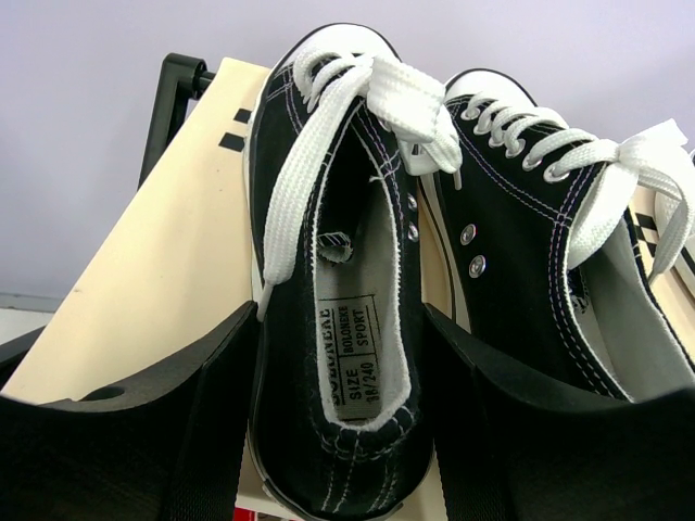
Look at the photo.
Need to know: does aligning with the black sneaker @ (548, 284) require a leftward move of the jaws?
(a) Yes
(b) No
b
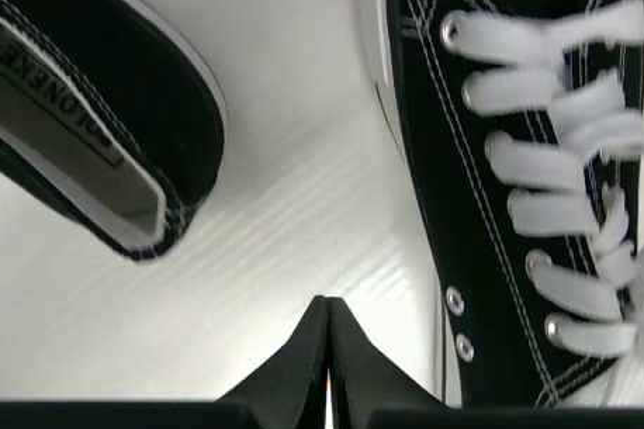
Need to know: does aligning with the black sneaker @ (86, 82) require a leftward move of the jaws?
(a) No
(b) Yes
b
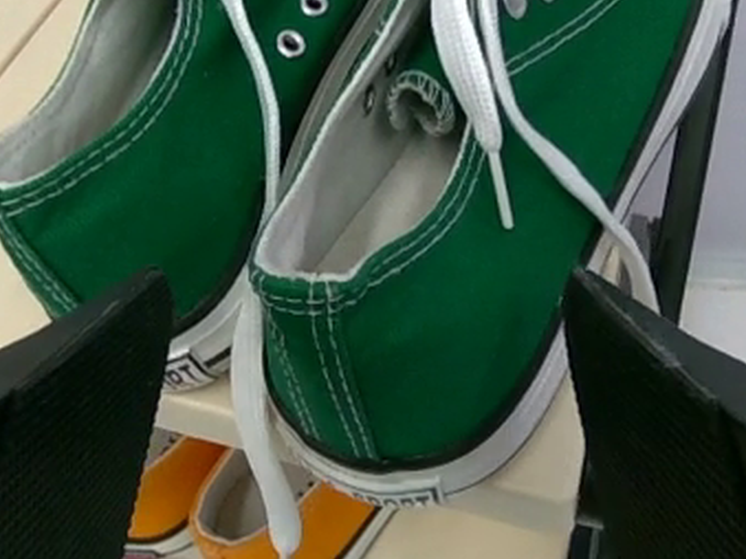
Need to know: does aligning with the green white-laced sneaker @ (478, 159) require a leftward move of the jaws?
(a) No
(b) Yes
a
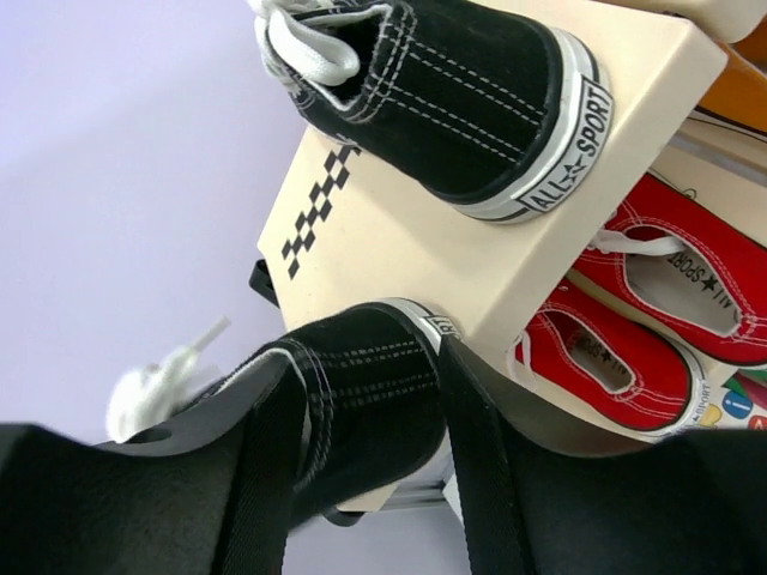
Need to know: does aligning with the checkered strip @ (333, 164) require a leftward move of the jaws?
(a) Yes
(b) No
a
